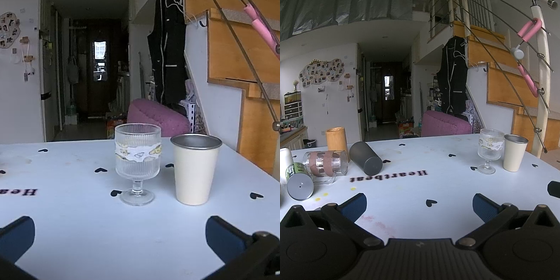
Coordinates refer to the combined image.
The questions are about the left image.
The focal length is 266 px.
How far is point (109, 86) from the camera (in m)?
4.49
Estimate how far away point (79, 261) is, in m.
0.29
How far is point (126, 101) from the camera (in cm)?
367.6
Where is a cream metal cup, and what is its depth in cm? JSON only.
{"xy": [195, 167], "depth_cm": 38.0}
